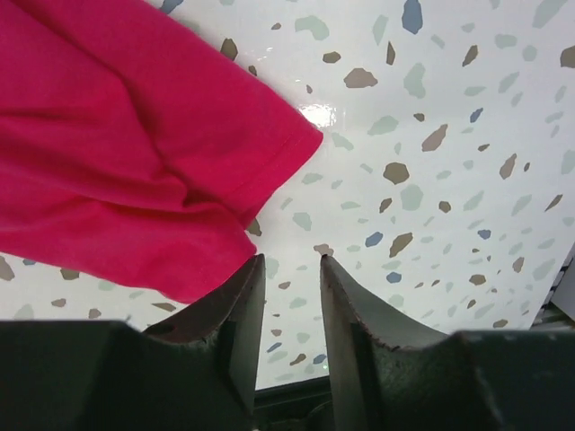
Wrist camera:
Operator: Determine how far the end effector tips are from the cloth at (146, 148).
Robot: About 10.9 cm
